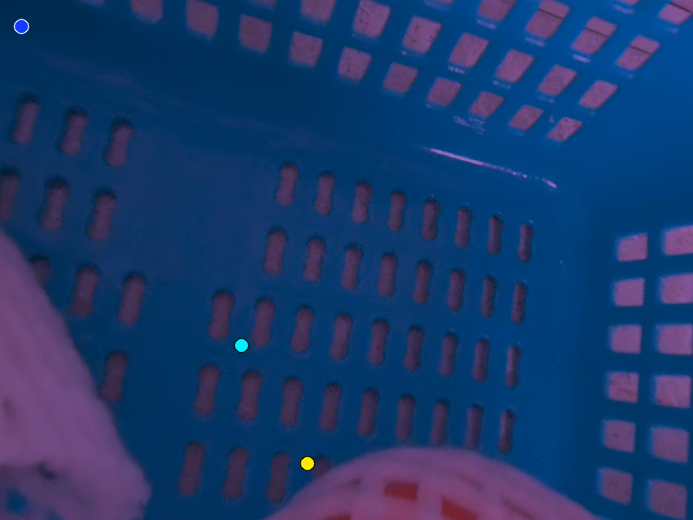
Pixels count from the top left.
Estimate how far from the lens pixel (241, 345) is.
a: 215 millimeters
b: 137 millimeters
b
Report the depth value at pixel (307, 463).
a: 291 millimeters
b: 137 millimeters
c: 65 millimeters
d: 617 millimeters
b
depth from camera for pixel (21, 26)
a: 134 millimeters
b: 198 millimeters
a
